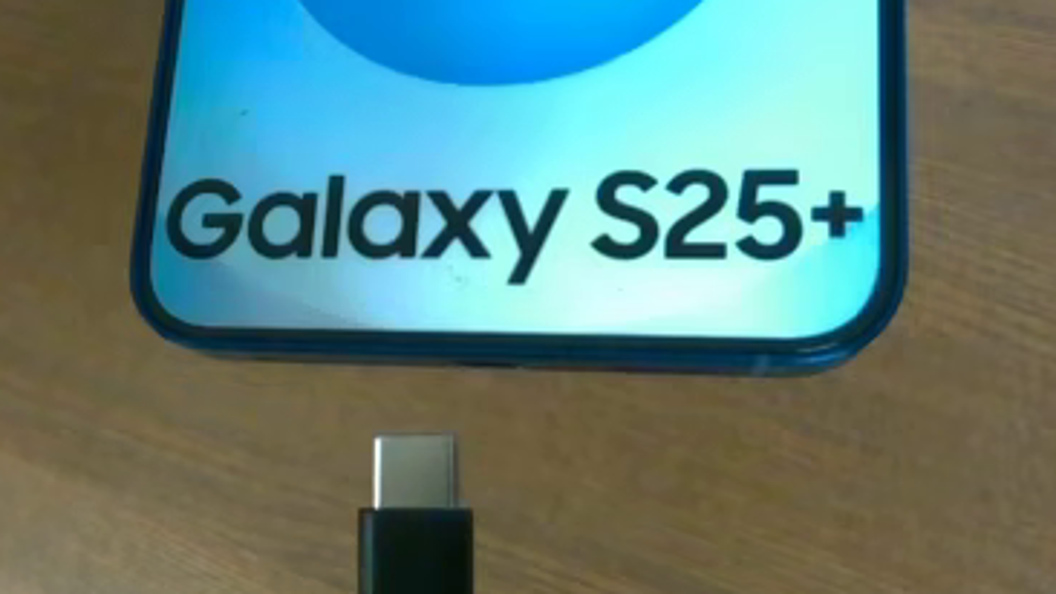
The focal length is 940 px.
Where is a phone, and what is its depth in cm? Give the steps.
Position in the image: (529, 122)
Endpoints: (151, 123), (904, 123)
Apparent size = 904 − 151 = 753 px
Physical size ≈ 7.7 cm
Depth = focal length × physical size / apparent size = 940 × 7.7 / 753 = 9.6 cm
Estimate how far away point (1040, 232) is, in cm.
34.3
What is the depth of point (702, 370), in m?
0.088
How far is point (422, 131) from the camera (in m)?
0.096
